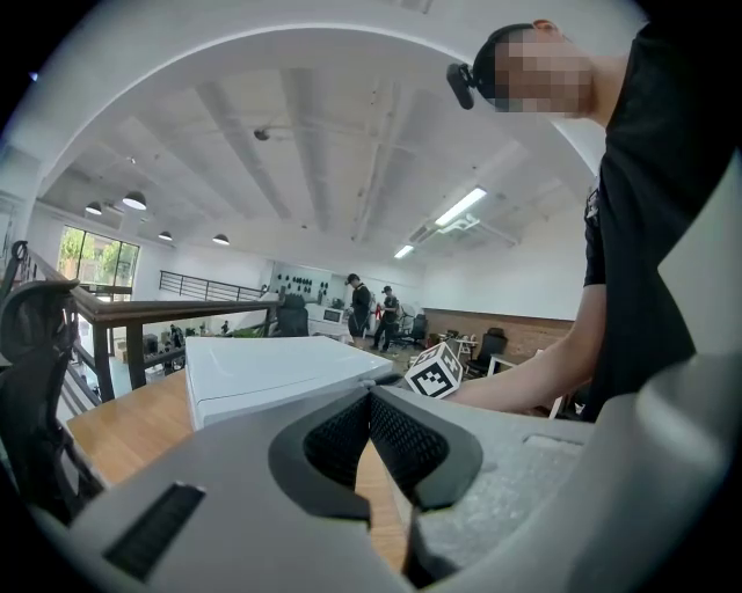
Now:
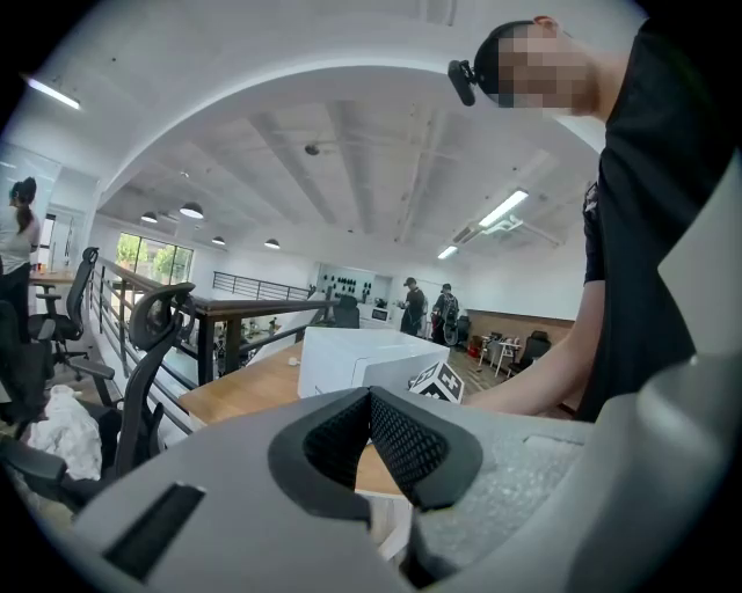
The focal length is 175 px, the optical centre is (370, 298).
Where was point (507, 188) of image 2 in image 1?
[465, 186]
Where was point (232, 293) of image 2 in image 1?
[179, 294]
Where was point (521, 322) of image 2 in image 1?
[477, 319]
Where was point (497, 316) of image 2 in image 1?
[454, 314]
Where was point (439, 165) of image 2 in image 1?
[398, 160]
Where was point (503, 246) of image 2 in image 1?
[459, 245]
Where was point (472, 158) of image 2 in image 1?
[431, 154]
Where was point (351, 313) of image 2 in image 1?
[300, 314]
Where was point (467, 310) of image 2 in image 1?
[424, 309]
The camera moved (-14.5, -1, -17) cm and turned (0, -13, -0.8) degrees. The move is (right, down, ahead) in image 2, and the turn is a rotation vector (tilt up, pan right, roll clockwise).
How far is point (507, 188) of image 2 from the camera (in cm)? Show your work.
Same point in image 1: (465, 186)
Lens distortion: too large to triangulate
Estimated depth ~ 231.1 cm
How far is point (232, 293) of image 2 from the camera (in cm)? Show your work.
Same point in image 1: (179, 294)
Lens distortion: too large to triangulate
Estimated depth ~ 544.1 cm
